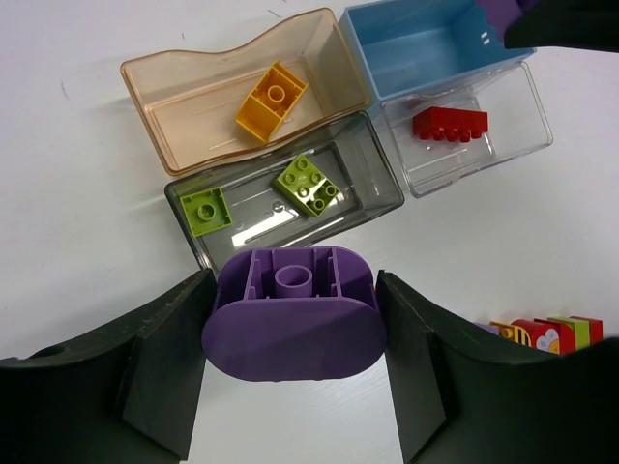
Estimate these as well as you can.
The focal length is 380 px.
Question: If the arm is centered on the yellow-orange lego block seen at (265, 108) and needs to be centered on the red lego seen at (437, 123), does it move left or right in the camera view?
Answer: right

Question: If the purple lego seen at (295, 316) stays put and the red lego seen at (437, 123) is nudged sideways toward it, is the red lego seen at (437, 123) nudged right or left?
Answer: left

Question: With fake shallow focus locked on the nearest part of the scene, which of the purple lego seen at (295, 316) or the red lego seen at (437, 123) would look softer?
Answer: the red lego

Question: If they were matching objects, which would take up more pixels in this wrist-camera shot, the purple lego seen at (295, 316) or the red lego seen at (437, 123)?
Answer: the purple lego

